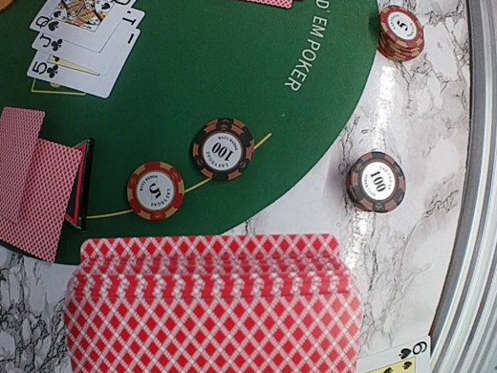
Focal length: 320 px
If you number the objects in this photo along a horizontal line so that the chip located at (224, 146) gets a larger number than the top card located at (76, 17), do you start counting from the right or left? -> Left.
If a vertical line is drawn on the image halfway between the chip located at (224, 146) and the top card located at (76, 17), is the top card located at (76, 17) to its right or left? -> Left.
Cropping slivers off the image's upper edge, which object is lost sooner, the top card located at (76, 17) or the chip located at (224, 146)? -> The top card.
